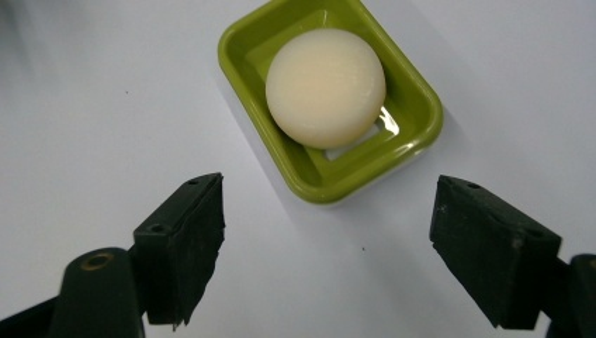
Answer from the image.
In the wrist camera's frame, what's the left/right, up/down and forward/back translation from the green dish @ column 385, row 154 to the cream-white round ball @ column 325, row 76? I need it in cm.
left 3.1 centimetres, up 4.1 centimetres, forward 0.4 centimetres
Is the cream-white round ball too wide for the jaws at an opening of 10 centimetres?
no
